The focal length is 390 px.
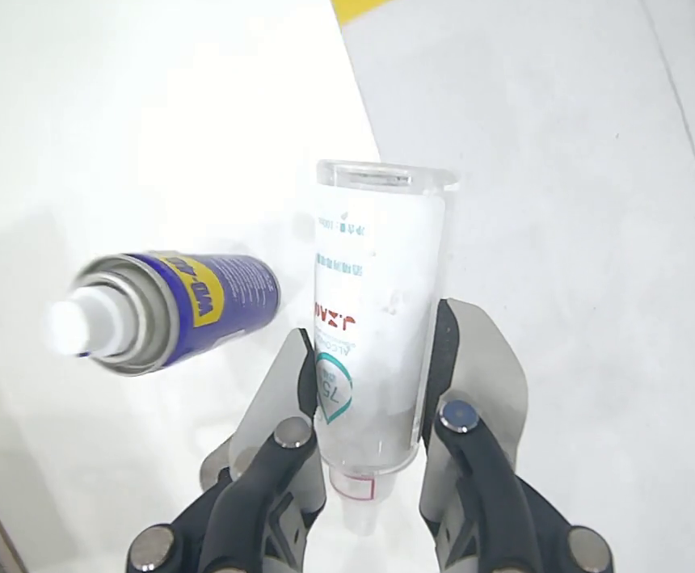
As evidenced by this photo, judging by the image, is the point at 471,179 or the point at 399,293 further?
the point at 471,179

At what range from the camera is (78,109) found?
24.4cm

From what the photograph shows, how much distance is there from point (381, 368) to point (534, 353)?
720mm

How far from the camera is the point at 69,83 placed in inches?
9.59

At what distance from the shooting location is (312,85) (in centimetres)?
20.9

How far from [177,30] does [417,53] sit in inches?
25.13

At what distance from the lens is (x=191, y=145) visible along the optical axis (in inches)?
9.04

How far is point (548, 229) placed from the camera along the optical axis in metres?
0.700

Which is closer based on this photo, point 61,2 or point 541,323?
point 61,2

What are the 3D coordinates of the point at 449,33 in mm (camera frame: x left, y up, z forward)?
(-189, 474, 721)

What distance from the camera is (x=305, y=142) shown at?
214 mm

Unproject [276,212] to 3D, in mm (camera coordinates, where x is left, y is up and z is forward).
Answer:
(39, 40, 223)

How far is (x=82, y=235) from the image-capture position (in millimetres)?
255

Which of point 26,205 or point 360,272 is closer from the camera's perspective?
point 360,272

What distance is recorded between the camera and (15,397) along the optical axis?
28.7cm

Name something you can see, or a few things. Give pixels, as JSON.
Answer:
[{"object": "clear bottle", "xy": [376, 250]}]

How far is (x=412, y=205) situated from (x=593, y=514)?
0.923 metres

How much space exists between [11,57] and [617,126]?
82.2 centimetres
